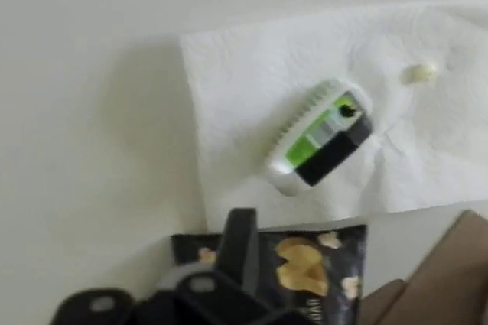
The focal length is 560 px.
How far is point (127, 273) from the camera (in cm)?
48.8
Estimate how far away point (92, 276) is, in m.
0.48
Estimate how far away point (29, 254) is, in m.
0.46
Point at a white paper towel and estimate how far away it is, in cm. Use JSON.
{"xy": [429, 161], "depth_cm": 49.0}
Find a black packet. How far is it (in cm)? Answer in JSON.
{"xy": [310, 261], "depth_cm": 48.7}
